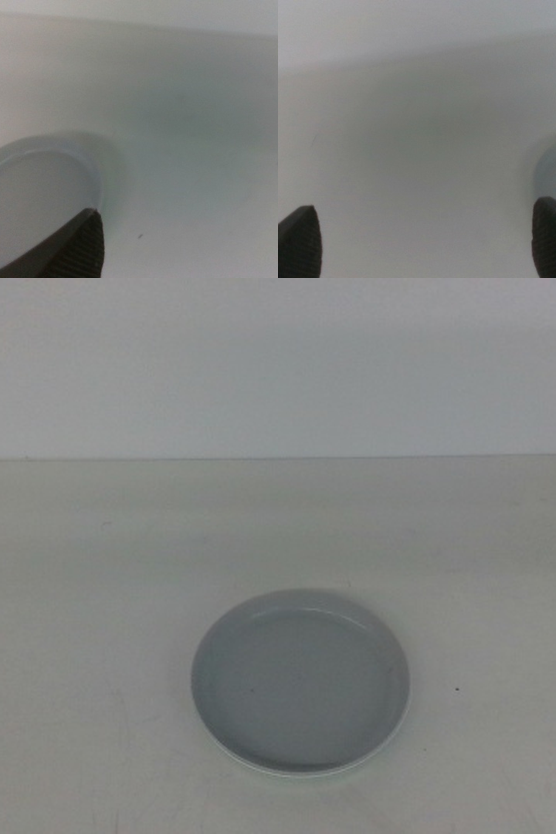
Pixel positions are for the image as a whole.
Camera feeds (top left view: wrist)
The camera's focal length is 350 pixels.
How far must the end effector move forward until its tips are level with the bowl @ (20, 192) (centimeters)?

~29.6 centimeters

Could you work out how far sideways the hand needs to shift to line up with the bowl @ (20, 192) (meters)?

left 0.220 meters

